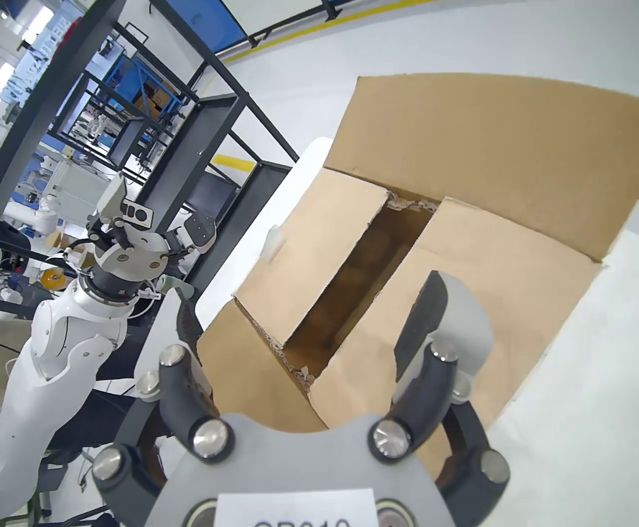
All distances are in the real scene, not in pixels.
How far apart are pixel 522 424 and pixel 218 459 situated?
356mm

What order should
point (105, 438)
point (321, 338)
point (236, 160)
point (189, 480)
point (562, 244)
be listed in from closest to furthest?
1. point (189, 480)
2. point (562, 244)
3. point (321, 338)
4. point (105, 438)
5. point (236, 160)

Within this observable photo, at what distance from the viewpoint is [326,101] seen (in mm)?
1683

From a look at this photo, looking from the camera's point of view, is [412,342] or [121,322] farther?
[121,322]

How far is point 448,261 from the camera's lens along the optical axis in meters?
0.204

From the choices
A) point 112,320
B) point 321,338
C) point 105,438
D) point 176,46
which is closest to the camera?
point 112,320

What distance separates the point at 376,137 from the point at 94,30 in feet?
2.155

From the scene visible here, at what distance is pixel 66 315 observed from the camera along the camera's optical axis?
0.280m

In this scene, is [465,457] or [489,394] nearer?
[465,457]

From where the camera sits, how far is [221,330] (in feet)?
1.107

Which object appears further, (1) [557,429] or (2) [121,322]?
(2) [121,322]

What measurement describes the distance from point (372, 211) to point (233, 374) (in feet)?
0.842

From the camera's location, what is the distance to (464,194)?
8.48 inches

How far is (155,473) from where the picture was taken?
6.6cm

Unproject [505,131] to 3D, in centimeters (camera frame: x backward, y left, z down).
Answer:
(-19.6, -16.8, -11.4)

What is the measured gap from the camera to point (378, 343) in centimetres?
21.8

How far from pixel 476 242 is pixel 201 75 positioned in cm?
444.6

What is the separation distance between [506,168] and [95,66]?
3.759 m

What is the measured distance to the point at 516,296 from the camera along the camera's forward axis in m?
0.175

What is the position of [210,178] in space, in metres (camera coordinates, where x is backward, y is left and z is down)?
(-1.912, 0.818, -0.672)

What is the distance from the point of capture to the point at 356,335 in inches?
9.02

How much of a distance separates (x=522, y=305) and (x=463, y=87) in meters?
0.210

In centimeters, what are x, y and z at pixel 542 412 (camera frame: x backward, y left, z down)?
(-25.0, -25.8, 16.6)
